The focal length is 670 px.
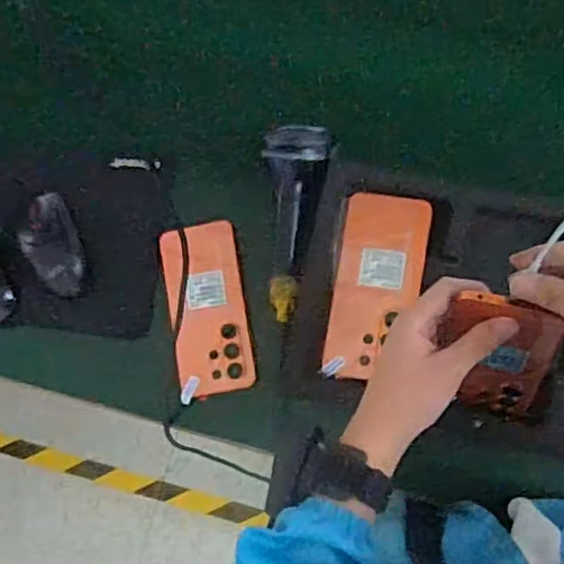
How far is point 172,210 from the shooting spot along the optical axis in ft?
2.295

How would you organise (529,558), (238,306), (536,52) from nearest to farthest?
(529,558)
(536,52)
(238,306)

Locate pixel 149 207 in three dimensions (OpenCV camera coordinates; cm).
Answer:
(-13.1, -7.4, 70.4)

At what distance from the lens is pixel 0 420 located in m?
1.434

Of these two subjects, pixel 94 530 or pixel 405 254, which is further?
pixel 94 530

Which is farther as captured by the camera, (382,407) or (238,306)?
(238,306)

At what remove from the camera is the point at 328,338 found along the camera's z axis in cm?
59.9

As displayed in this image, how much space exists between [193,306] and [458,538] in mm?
338

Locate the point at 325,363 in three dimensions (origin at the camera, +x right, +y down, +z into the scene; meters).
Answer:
(0.040, 0.074, 0.595)

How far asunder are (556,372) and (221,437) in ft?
1.059

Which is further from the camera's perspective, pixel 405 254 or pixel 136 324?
pixel 136 324

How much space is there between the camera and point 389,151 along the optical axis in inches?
24.23

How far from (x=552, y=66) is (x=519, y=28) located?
43mm

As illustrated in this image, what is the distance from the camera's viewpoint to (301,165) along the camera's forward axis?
2.054 ft

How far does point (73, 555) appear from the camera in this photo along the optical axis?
4.452ft

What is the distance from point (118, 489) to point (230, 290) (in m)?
0.842

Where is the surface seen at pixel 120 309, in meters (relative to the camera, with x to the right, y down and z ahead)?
(-0.160, 0.030, 0.697)

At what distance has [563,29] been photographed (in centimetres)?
51.9

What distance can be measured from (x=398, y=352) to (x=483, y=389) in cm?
13.3

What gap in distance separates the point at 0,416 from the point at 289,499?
1.148 metres

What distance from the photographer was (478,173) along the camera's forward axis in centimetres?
57.3

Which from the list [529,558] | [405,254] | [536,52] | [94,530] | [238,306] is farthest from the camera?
[94,530]

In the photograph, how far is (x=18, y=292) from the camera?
0.712 meters
